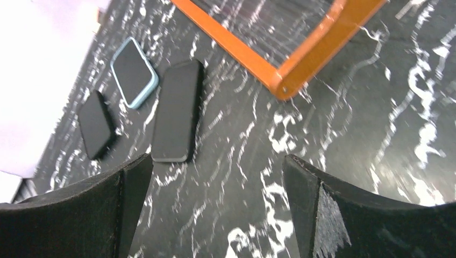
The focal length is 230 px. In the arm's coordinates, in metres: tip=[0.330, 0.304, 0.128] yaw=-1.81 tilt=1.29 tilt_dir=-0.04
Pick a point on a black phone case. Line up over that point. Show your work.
Black phone case: pixel (178, 108)
Spot straight below the gripper: (281, 179)
Offset right in the picture ≈ -0.136 m
Offset up in the picture ≈ 0.109 m
Picture right, in the arm's axes = (cos(yaw), sin(yaw)) = (cos(-1.81), sin(-1.81)) = (-0.237, -0.972)
Picture up, in the arm's axes = (-sin(yaw), cos(yaw)) = (0.972, -0.237)
Move = offset right · picture right + offset up · picture up = -0.136 · (-0.237, -0.972) + 0.109 · (0.972, -0.237) = (0.138, 0.106) m
Goal = tip + move = (0.330, 0.304) + (0.138, 0.106) = (0.468, 0.410) m
Distance to move = √(0.138² + 0.106²) = 0.174 m
Already lined up (within 0.02 m)? 0.174 ≥ 0.02, so no
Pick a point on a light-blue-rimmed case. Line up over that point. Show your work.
Light-blue-rimmed case: pixel (149, 87)
Spot straight below the gripper: (281, 179)
Offset right in the picture ≈ -0.203 m
Offset up in the picture ≈ 0.167 m
Picture right, in the arm's axes = (cos(yaw), sin(yaw)) = (cos(-1.81), sin(-1.81)) = (-0.237, -0.972)
Picture up, in the arm's axes = (-sin(yaw), cos(yaw)) = (0.972, -0.237)
Move = offset right · picture right + offset up · picture up = -0.203 · (-0.237, -0.972) + 0.167 · (0.972, -0.237) = (0.210, 0.158) m
Goal = tip + move = (0.330, 0.304) + (0.210, 0.158) = (0.540, 0.462) m
Distance to move = √(0.210² + 0.158²) = 0.263 m
Already lined up (within 0.02 m)? 0.263 ≥ 0.02, so no
